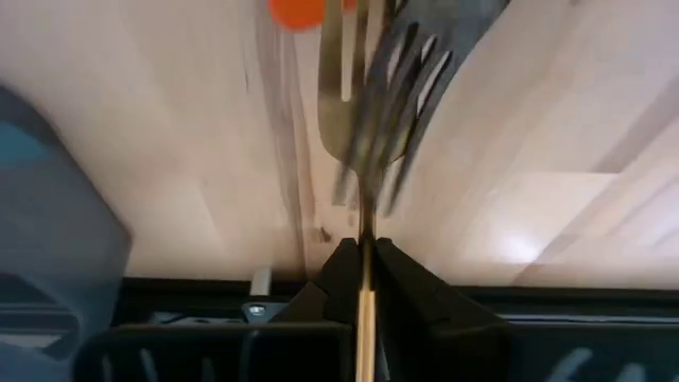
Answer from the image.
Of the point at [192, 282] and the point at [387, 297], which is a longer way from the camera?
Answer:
the point at [192, 282]
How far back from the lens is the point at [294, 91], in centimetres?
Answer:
11.8 centimeters
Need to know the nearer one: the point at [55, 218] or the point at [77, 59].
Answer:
the point at [77, 59]
